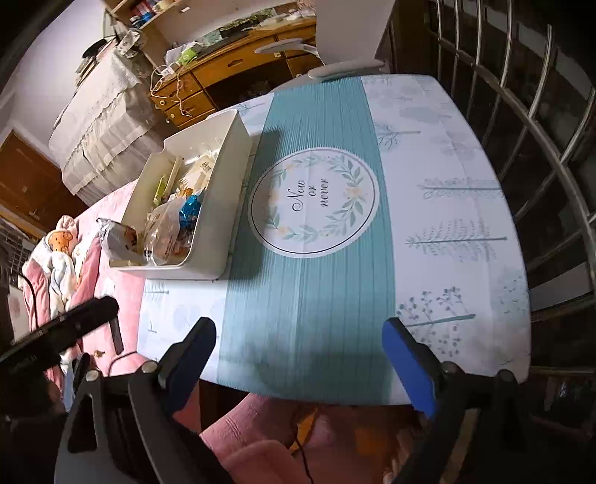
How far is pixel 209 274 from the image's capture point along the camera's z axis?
0.309m

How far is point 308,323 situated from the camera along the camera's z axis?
0.275 meters

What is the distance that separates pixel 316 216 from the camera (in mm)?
323

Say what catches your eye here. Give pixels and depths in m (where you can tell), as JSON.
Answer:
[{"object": "metal window grille", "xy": [540, 149]}, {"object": "round printed emblem", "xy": [313, 203], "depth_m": 0.333}]

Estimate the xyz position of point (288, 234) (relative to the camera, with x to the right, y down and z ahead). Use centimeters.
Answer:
(-1.5, -3.1, 32.6)

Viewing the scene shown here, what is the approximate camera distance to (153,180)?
0.430m

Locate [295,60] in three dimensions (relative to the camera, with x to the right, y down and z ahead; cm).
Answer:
(-1.6, -98.9, 84.3)

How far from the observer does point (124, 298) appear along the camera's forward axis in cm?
59.2

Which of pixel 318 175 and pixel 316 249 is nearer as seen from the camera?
pixel 316 249

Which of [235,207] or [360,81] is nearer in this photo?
[235,207]

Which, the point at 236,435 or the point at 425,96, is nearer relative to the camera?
the point at 236,435

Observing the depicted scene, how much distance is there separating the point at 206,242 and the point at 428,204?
309 millimetres

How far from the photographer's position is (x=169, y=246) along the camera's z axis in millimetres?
307

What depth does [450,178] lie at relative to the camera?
0.920ft

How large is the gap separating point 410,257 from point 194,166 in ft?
1.470

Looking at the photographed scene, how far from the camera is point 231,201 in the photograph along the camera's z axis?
1.148 feet

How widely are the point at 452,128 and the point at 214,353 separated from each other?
563 millimetres

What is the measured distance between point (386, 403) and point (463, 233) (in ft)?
0.785
